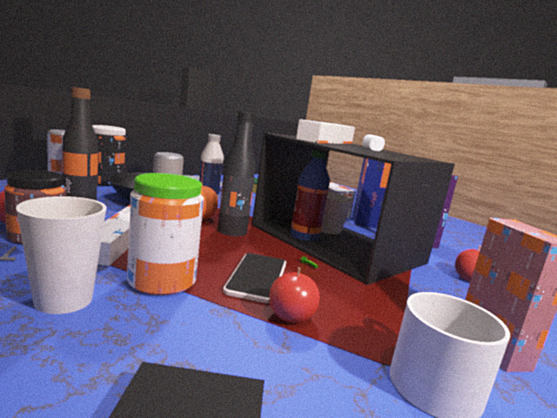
Q: From this vantage point, how far off is the cup near x=336, y=212?
(A) 38cm
(B) 77cm
A: B
Q: So how far away from us is the spot at x=148, y=282 in this picture?
(A) 77cm
(B) 45cm
A: B
Q: What depth does the camera see the charger near x=373, y=143 at?
(A) 68cm
(B) 105cm
A: A
Q: What's the depth to the bottle near x=238, y=180?
(A) 43cm
(B) 68cm
A: B
Q: what is distance between the charger near x=373, y=143 and the bottle near x=238, y=180
(A) 26cm
(B) 57cm
(C) 271cm
(D) 124cm
A: A
